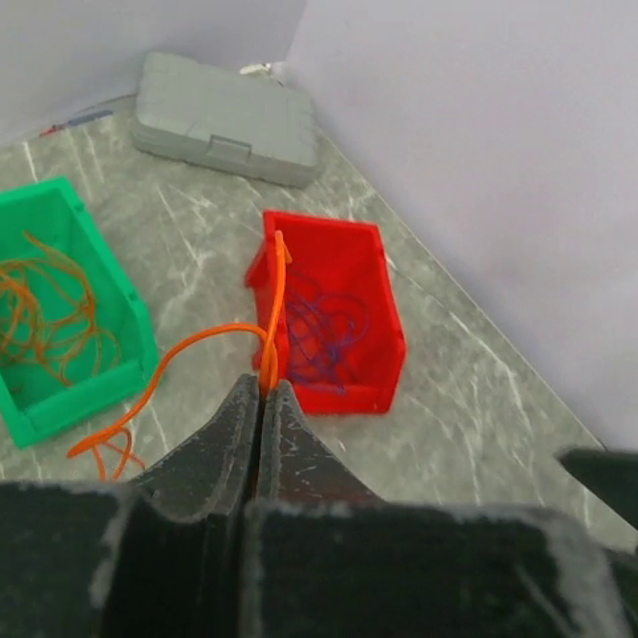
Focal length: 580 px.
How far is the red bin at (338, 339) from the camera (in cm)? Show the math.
Actual span: about 18.7 cm
Opposite edges: (303, 215), (348, 412)
Apparent span = sqrt((348 - 303)^2 + (412 - 215)^2) = 202 px
Distance = focal length * actual span / apparent span = 580 * 18.7 / 202 = 53.7 cm
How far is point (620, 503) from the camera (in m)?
0.32
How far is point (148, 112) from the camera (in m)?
0.58
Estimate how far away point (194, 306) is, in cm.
54.6
